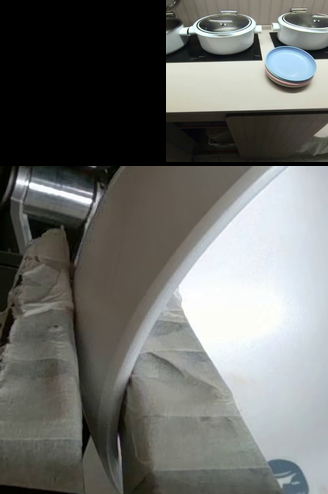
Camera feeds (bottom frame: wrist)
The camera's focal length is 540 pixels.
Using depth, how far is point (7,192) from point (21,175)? Around 3.6cm
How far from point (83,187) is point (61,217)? Around 6.0cm
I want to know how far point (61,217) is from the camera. Around 84.3cm
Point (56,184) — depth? Around 81.1cm
